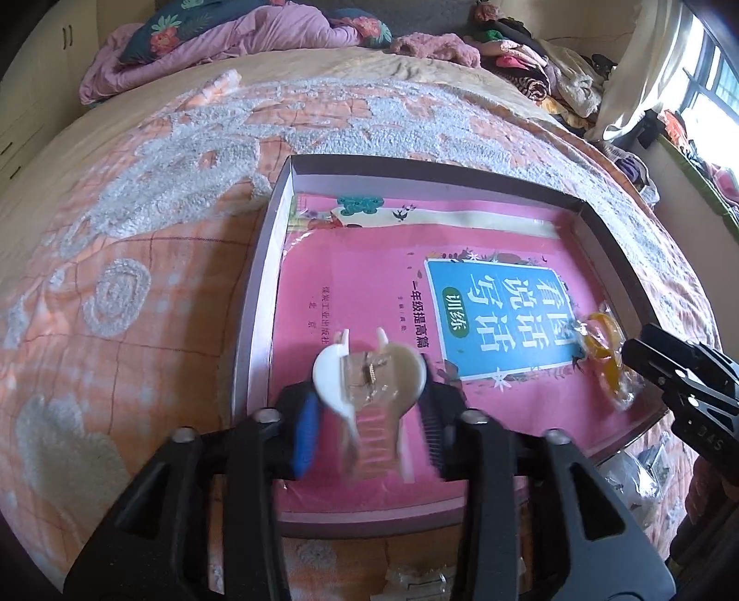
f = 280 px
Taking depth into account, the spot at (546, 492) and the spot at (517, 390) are 107 millimeters apart.
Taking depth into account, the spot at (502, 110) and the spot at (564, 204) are 388 millimeters apart.
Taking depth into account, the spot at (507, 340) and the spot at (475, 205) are 130 millimeters apart.
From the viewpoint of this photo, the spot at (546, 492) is 46 millimeters away.
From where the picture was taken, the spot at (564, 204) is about 235 millimeters away.
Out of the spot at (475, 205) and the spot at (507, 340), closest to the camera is the spot at (507, 340).
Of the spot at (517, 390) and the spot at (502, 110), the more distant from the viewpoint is the spot at (502, 110).
